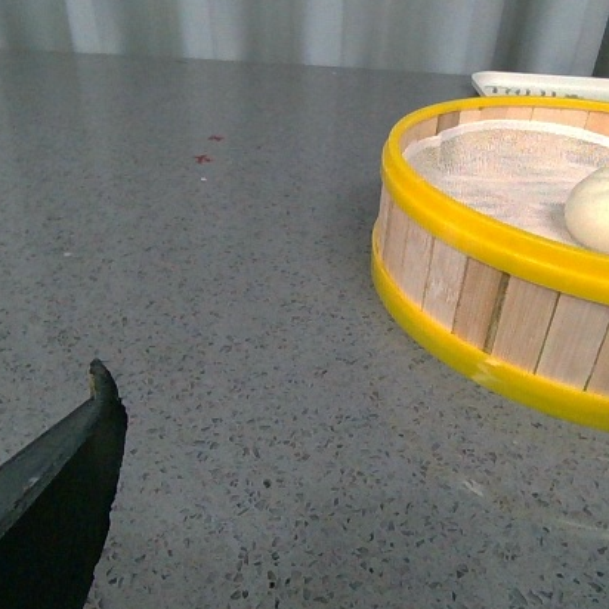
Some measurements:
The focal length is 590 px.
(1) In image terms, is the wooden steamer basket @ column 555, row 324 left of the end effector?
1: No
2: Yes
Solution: 1
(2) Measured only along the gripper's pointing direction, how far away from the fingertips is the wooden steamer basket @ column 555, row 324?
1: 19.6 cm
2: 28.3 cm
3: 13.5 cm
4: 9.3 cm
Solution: 4
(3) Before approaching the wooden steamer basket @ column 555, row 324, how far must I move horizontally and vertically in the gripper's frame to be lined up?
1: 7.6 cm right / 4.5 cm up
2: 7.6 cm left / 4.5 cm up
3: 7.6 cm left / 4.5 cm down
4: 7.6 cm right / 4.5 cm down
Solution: 4
